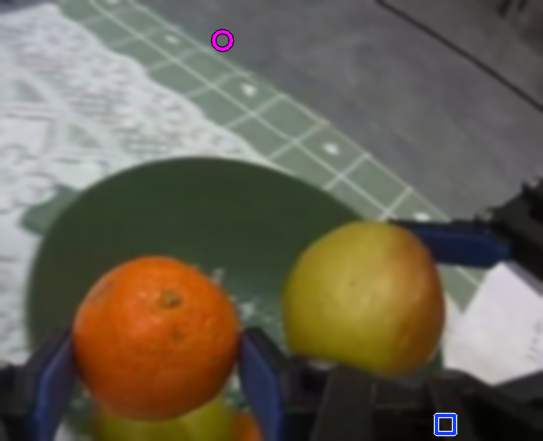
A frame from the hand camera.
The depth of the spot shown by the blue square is 0.085 meters.
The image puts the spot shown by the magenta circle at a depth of 1.475 meters.
